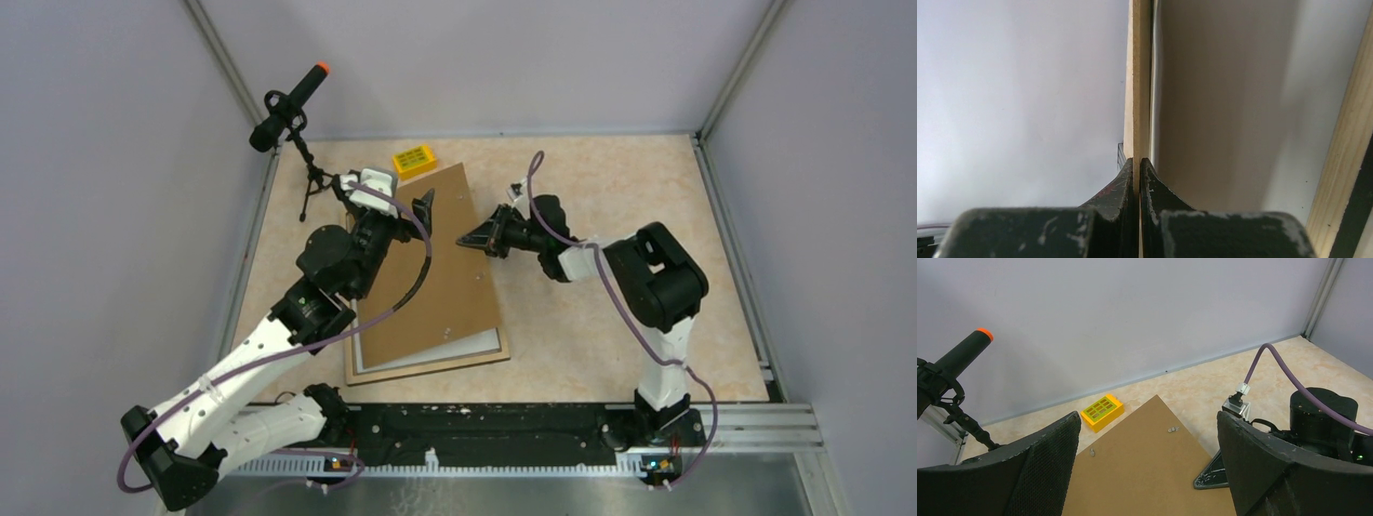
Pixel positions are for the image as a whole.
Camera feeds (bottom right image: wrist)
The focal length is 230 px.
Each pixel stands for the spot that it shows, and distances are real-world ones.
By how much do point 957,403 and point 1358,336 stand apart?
1.02 metres

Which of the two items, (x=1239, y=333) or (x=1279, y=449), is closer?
(x=1279, y=449)

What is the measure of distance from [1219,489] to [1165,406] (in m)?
0.19

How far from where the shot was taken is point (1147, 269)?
1.813 feet

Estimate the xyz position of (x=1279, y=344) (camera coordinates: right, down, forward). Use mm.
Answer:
(453, -148, 801)

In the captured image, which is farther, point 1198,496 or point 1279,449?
point 1198,496

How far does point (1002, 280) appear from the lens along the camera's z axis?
0.48 metres

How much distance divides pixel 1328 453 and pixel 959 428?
84.1 centimetres

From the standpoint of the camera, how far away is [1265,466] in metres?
0.09

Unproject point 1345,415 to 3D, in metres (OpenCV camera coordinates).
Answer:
(0.231, 0.034, 0.269)

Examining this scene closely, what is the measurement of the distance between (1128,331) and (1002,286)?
0.30 metres

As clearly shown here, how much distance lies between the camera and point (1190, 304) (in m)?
0.65

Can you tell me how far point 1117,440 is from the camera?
51.2 centimetres

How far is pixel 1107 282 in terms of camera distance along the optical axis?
21.42 inches

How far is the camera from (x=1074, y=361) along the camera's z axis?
2.129 ft

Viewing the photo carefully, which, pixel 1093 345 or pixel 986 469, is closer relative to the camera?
pixel 986 469

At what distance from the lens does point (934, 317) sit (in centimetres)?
48.3
